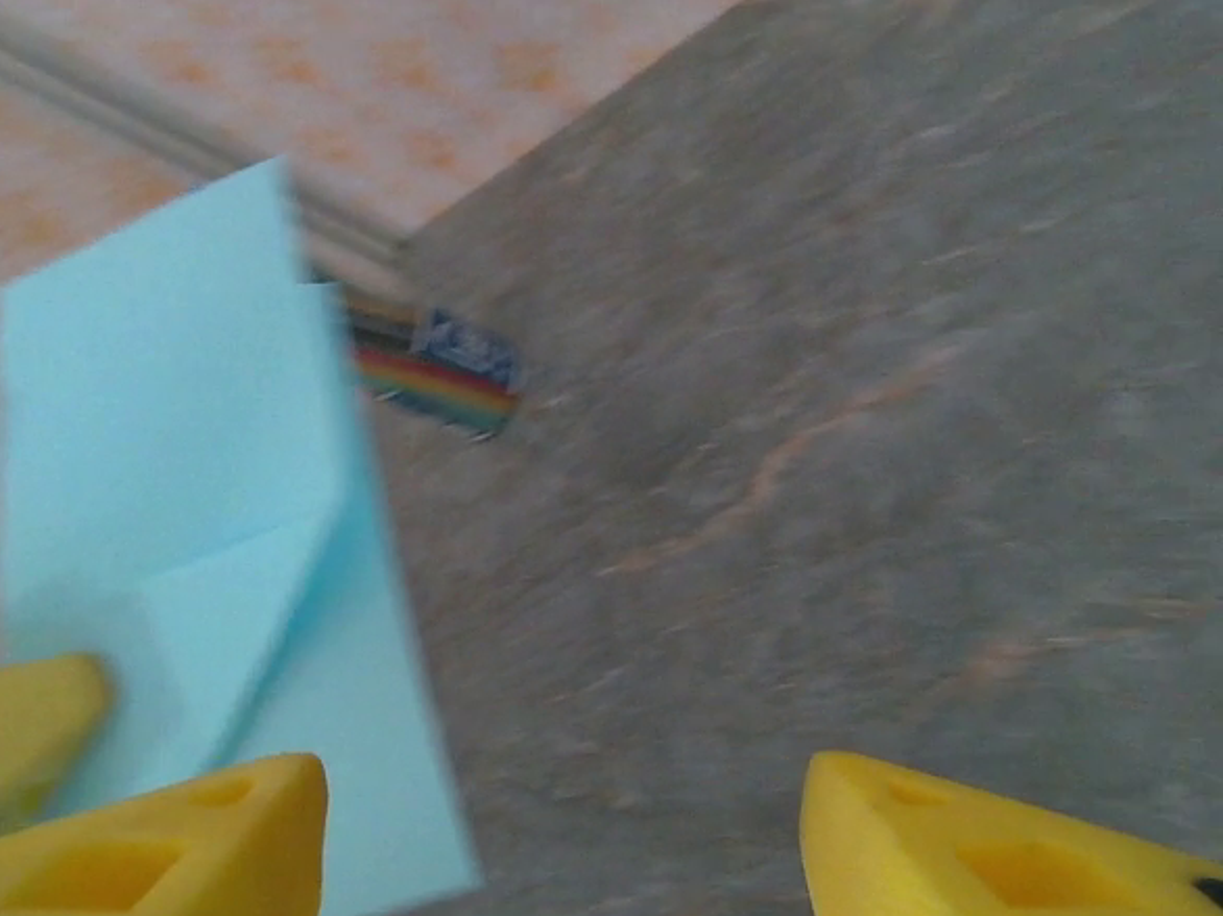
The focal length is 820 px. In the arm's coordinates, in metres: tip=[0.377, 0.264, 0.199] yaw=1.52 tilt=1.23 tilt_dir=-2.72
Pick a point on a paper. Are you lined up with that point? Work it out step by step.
Paper: pixel (190, 533)
Spot straight below the gripper: (1175, 881)
Error right in the picture: about -0.120 m
Error up in the picture: about 0.075 m
Picture right, in the arm's axes = (cos(yaw), sin(yaw)) = (cos(1.52), sin(1.52)) = (0.051, 0.999)
Picture up, in the arm's axes = (-sin(yaw), cos(yaw)) = (-0.999, 0.051)
Move = error right * picture right + error up * picture up = -0.120 * (0.051, 0.999) + 0.075 * (-0.999, 0.051) = (-0.081, -0.116) m
New position = tip + move = (0.377, 0.264) + (-0.081, -0.116) = (0.296, 0.148) m
Distance to move = sqrt((-0.081)^2 + (-0.116)^2) = 0.141 m
Lined up (within 0.02 m)? 0.141 >= 0.02, so no
